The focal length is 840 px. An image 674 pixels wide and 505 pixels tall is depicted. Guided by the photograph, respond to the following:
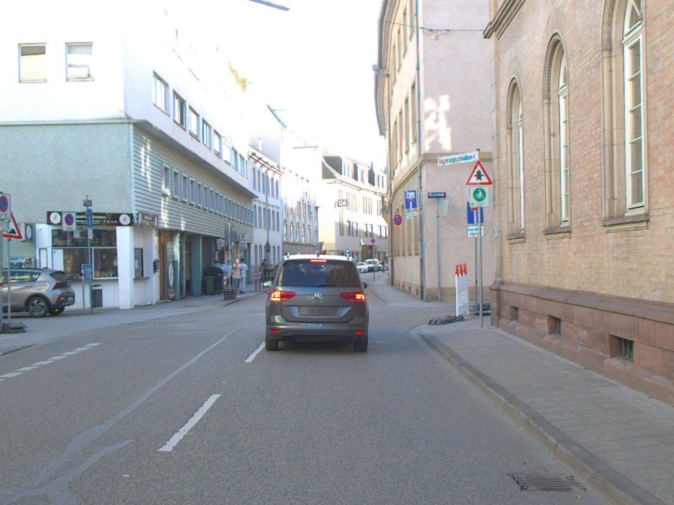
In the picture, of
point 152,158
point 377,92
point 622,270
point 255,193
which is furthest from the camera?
point 255,193

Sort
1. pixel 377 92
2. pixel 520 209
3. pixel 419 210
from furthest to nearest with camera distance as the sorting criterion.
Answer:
pixel 377 92
pixel 419 210
pixel 520 209

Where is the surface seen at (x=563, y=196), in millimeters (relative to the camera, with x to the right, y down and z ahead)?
(3578, -849, 13191)

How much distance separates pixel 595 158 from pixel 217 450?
6.48 m

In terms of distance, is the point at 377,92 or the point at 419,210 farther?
the point at 377,92

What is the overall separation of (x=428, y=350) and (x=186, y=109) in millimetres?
28764

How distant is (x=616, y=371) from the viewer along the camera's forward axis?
9.62m

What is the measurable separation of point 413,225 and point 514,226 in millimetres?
18043

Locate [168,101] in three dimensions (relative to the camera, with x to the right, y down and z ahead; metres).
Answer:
(-7.42, -6.33, 36.94)

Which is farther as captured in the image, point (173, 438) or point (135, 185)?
point (135, 185)

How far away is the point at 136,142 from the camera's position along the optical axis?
29691mm

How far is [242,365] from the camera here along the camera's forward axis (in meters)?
12.5

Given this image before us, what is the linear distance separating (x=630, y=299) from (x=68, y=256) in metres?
24.7

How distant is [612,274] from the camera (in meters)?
10.2

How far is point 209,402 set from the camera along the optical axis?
9297 mm

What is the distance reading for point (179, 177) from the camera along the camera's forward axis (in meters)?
36.9

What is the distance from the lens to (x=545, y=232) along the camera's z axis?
533 inches

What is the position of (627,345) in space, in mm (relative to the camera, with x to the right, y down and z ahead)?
(3434, 1045, 9858)

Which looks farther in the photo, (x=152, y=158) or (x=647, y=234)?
(x=152, y=158)

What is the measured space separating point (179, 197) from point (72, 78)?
7.86 m

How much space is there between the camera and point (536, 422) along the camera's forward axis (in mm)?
7816

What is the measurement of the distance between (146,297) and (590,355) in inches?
972

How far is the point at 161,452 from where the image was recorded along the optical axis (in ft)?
22.7
